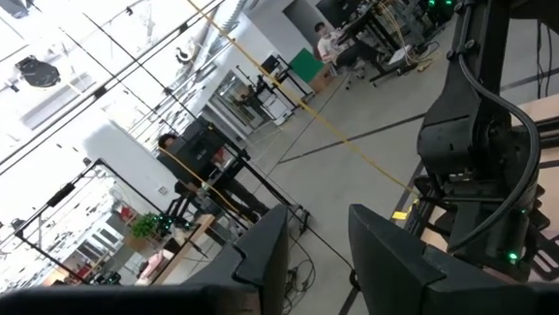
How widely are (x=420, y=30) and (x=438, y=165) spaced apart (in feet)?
15.552

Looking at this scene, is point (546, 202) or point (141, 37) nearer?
point (546, 202)

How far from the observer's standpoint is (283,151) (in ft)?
18.113

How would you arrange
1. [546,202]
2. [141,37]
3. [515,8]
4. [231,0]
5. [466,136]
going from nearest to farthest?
[466,136] < [515,8] < [546,202] < [141,37] < [231,0]

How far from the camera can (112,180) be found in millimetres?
3650

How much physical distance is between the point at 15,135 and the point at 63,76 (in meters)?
0.814

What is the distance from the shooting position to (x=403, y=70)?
430.8 centimetres

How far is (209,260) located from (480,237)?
105.93 inches

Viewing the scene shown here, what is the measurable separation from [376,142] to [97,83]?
11.208ft

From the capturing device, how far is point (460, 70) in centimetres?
32.0

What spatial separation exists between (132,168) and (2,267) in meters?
1.578

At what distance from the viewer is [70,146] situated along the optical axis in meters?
3.582

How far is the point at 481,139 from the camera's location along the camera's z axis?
271 millimetres

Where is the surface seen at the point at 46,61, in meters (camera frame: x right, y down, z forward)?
(-2.559, -1.051, 3.472)

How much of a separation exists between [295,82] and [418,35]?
2.155 metres

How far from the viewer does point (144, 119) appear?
4.132m

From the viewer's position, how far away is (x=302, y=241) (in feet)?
9.825

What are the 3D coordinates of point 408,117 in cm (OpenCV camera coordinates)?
(134.9, -41.5, 324.7)

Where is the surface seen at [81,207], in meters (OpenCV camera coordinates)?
(-2.195, 0.561, 3.503)

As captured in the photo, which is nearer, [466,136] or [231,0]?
[466,136]

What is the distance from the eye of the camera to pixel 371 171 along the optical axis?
9.967ft

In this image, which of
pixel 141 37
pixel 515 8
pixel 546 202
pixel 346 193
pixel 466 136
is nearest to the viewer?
pixel 466 136

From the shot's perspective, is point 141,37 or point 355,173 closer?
point 355,173
